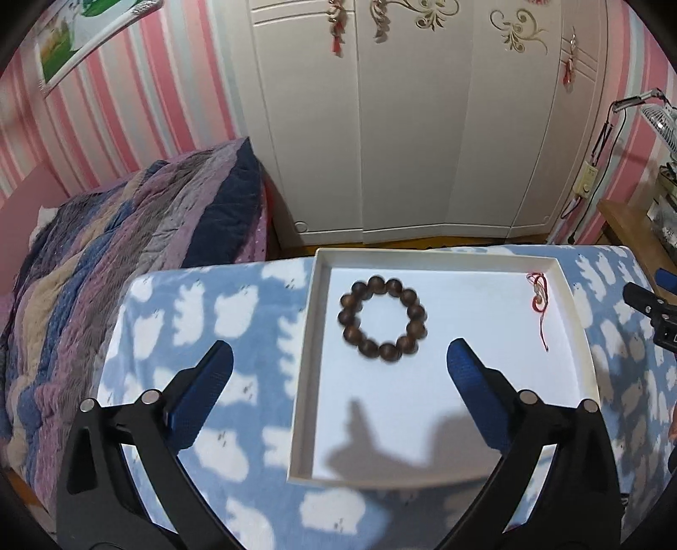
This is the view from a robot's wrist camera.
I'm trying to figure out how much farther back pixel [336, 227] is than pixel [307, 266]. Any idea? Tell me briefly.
866 mm, approximately.
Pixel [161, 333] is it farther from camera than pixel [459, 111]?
nope
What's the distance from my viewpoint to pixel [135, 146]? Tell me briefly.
1256 mm from the camera.
